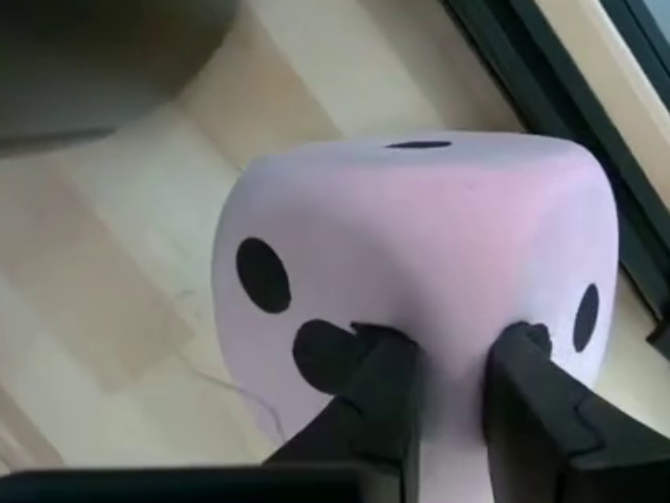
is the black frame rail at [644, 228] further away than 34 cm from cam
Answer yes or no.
no
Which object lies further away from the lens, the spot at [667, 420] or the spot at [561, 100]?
spot at [667, 420]
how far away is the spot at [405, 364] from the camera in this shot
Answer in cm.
8.5
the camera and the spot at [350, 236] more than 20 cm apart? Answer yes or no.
no
